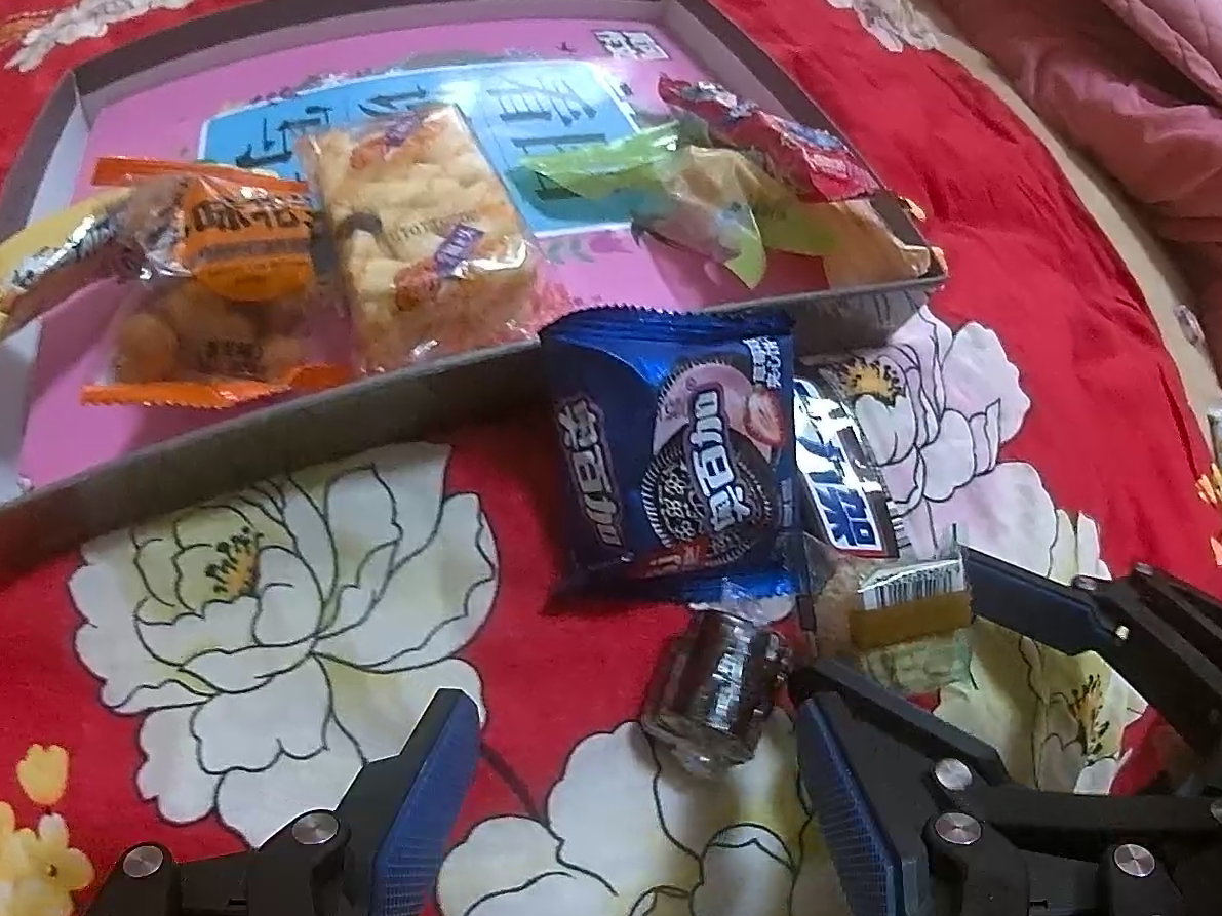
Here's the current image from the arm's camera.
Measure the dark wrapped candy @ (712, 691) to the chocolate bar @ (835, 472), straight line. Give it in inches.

approximately 2.8 inches

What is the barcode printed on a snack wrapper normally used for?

scanning at checkout

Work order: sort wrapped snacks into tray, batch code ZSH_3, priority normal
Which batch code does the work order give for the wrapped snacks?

ZSH_3

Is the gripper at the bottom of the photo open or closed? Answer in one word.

open

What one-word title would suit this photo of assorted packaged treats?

Snacks

